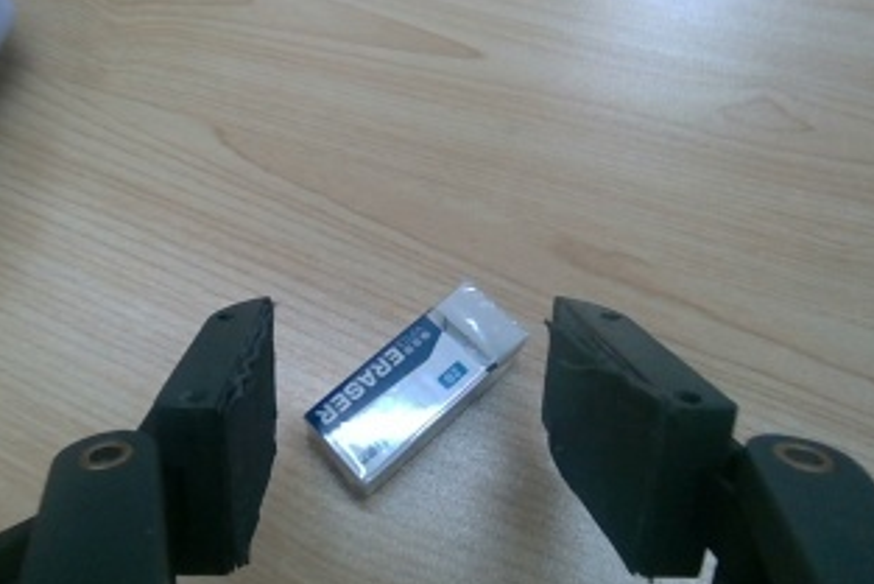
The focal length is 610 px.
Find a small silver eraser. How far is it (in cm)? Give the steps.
Location: (406, 392)
Opposite edges: (333, 458), (498, 307)
Size in the image = √((498 - 333)² + (458 - 307)²) = 224 px
Real size ≈ 4.3 cm
Depth = focal length × real size / size in the image = 610 × 4.3 / 224 = 11.7 cm
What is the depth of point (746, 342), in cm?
12.6
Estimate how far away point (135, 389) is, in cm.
12.8
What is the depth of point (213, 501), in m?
0.069
